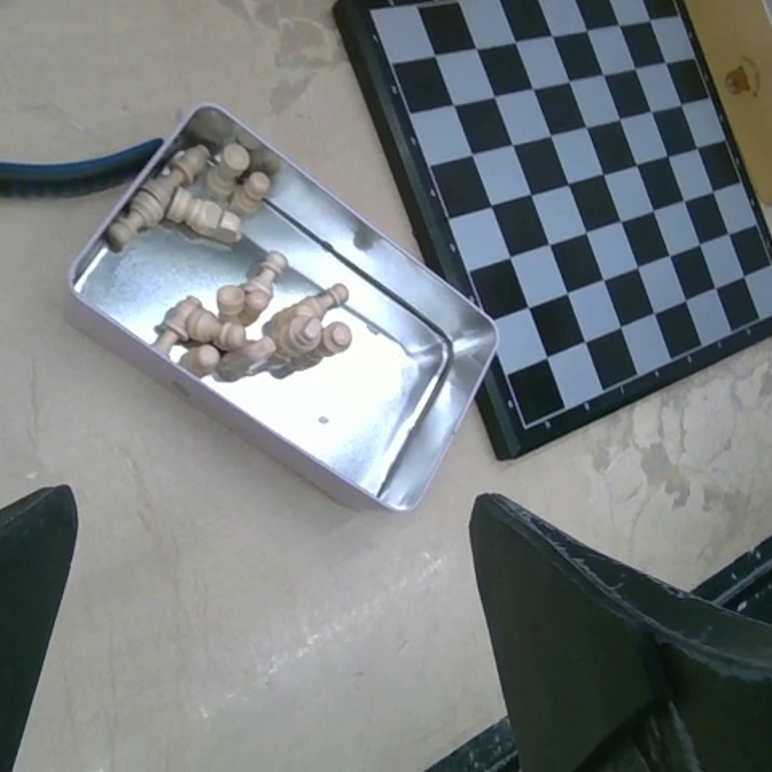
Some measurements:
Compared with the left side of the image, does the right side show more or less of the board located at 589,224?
more

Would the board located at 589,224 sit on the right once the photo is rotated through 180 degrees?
no

